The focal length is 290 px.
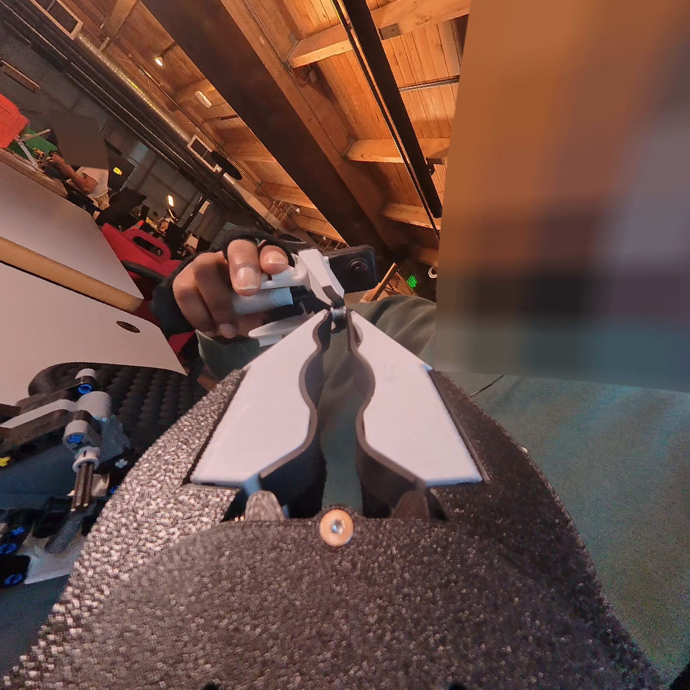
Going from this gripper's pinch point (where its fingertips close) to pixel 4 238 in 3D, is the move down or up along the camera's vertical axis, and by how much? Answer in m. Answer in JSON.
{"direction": "up", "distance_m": 0.135}

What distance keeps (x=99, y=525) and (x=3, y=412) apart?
0.392 ft

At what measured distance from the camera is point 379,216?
4.914 m

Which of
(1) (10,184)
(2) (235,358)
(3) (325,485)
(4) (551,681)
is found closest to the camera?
(4) (551,681)

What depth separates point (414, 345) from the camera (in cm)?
36.2

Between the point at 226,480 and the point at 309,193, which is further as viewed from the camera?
the point at 309,193

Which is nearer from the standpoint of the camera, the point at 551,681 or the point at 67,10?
the point at 551,681

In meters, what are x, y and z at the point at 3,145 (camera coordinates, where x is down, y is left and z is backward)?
(-1.365, 2.329, -1.975)

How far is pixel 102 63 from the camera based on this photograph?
14.032 feet

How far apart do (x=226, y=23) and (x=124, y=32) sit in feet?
9.455

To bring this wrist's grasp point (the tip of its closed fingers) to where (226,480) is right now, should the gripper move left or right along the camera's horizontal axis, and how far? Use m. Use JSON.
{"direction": "left", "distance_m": 0.026}

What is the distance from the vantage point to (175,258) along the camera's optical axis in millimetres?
4394

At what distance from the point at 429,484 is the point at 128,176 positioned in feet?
20.560

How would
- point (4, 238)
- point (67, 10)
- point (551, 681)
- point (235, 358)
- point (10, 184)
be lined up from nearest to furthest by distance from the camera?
point (551, 681) → point (235, 358) → point (4, 238) → point (10, 184) → point (67, 10)

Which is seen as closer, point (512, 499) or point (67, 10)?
point (512, 499)

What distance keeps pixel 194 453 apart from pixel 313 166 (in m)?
4.869

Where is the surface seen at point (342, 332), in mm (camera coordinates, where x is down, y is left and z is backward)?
(-18, 4, -433)

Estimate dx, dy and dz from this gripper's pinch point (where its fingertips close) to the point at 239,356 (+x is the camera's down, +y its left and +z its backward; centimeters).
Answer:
(2.7, 11.9, -17.2)

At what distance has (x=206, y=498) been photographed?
6.0 centimetres

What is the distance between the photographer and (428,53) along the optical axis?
2.562m

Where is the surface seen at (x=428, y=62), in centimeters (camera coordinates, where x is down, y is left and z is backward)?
(-256.6, -75.9, -262.8)

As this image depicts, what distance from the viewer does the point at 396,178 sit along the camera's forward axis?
14.023 feet

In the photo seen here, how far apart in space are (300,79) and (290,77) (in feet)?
0.488

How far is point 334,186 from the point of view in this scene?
439.8 centimetres

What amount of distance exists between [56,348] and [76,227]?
0.720 metres

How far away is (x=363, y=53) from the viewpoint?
2490 mm

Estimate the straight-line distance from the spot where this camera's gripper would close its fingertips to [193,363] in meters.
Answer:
0.811
